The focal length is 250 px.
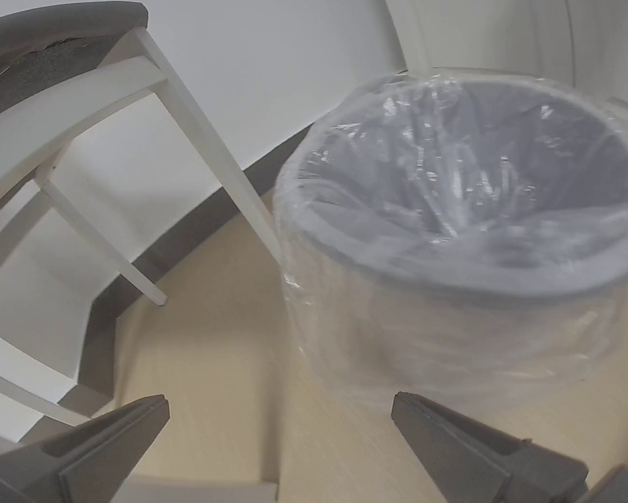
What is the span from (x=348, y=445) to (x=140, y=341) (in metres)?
0.51

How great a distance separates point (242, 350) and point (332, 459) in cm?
21.6

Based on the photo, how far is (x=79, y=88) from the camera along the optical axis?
107 millimetres

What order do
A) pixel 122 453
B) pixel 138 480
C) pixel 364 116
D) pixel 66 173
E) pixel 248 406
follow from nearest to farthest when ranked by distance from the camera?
pixel 122 453, pixel 138 480, pixel 364 116, pixel 248 406, pixel 66 173

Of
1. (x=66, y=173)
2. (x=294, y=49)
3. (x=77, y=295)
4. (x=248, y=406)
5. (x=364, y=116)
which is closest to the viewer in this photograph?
(x=364, y=116)

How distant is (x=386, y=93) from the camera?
0.673 ft

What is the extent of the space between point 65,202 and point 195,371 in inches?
16.65

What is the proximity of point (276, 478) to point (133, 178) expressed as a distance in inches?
26.13

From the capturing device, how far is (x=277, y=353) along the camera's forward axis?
0.35m

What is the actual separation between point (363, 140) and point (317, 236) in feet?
0.42

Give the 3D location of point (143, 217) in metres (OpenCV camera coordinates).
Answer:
(-0.432, -0.096, 0.551)

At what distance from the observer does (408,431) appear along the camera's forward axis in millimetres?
75

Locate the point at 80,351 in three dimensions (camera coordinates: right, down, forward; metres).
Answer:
(-0.521, 0.218, 0.384)

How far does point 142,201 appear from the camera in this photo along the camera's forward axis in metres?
0.54

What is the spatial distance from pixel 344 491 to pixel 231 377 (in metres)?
0.23

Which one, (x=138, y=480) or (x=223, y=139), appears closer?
(x=138, y=480)

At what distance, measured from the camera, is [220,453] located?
26.2 cm

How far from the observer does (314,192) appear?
14.3cm

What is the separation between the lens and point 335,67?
2.234ft

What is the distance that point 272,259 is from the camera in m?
0.50

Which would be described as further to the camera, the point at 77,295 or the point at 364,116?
the point at 77,295

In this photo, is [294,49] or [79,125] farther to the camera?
[294,49]

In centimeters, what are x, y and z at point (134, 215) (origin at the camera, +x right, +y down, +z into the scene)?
(-45.0, -10.1, 53.4)
